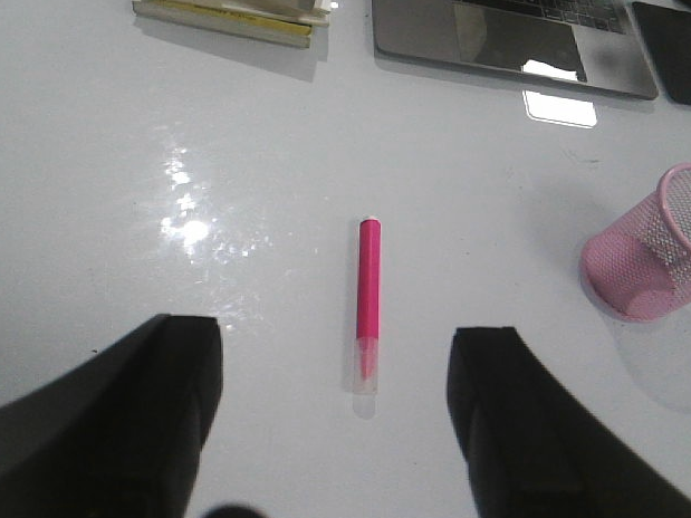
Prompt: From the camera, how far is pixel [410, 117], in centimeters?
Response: approx. 48.5 cm

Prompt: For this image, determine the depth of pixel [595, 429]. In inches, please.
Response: approx. 3.3 in

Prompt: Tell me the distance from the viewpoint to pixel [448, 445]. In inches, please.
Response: approx. 14.2 in

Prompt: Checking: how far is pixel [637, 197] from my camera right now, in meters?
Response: approx. 0.502 m

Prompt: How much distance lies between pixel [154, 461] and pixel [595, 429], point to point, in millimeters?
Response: approx. 64 mm

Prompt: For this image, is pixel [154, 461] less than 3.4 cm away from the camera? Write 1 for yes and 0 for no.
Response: 0

